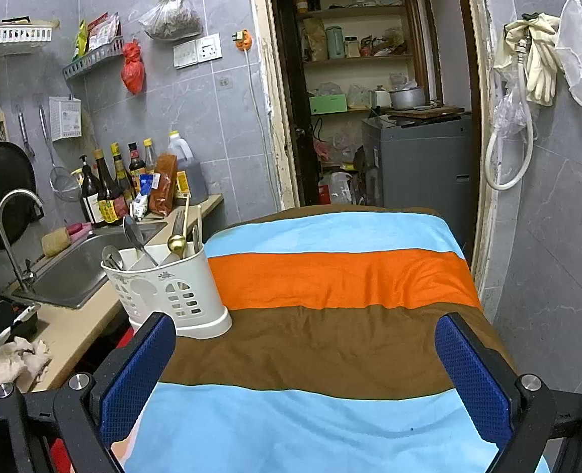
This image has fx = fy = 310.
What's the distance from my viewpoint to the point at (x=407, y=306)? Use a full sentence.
The point at (x=407, y=306) has a depth from the camera of 42.4 cm.
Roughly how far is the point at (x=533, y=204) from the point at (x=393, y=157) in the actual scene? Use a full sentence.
Between the point at (x=533, y=204) and the point at (x=393, y=157), the distance is 63.9 cm.
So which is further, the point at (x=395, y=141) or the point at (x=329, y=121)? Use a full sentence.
Of the point at (x=395, y=141) and the point at (x=329, y=121), the one with the larger depth is the point at (x=329, y=121).
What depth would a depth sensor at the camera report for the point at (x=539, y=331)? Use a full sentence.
The point at (x=539, y=331) appears at a camera distance of 73.8 cm.
